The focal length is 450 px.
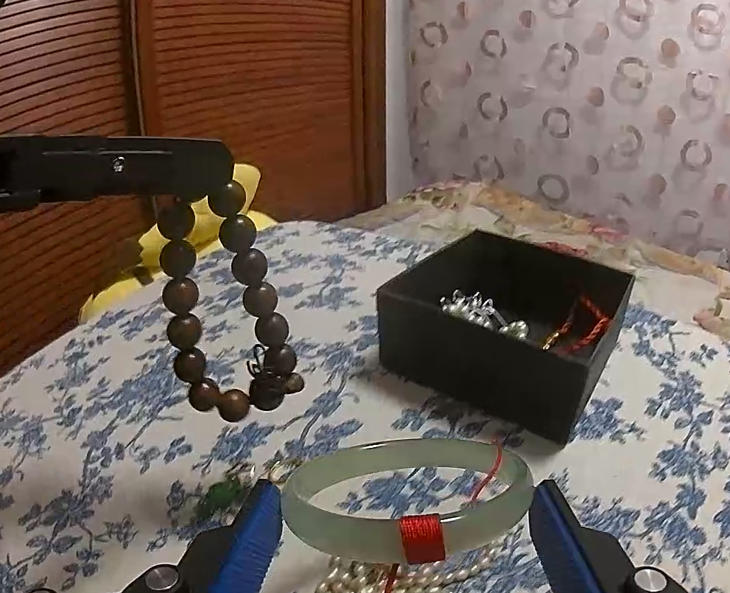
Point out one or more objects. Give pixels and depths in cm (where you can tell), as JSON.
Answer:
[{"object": "black open box", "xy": [482, 367], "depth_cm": 23.4}, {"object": "pale green jade bangle", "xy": [350, 529]}, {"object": "small green pendant", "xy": [220, 496], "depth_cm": 20.4}, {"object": "wooden wardrobe", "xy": [232, 26], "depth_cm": 89.2}]

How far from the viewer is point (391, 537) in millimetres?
86

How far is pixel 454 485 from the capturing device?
204 millimetres

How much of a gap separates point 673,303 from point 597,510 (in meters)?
0.971

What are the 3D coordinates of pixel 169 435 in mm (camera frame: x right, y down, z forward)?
(-119, 78, 245)

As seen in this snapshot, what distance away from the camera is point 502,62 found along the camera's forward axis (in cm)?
188.2

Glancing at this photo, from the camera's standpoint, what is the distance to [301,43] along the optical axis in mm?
1083

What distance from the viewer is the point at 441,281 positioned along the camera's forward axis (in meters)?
0.318

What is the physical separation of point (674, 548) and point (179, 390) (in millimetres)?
305

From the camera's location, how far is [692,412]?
230 mm

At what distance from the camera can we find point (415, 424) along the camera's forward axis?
0.244 metres

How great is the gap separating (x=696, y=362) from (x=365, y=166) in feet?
4.272

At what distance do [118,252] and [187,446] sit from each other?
1.590 ft

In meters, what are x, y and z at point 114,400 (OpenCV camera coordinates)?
(-0.176, 0.064, 0.276)

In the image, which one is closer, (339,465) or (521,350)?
(339,465)

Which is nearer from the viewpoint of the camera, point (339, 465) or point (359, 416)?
point (339, 465)

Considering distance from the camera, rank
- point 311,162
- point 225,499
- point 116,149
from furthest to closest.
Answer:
point 311,162 → point 225,499 → point 116,149

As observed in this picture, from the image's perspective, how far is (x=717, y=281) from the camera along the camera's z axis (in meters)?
1.004
